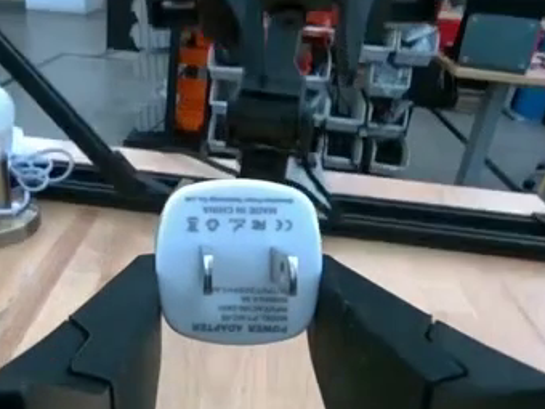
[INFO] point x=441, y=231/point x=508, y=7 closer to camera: point x=441, y=231
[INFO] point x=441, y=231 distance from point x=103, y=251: 0.36 meters
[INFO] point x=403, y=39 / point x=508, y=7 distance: 0.37 meters
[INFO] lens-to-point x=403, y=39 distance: 2.09 meters
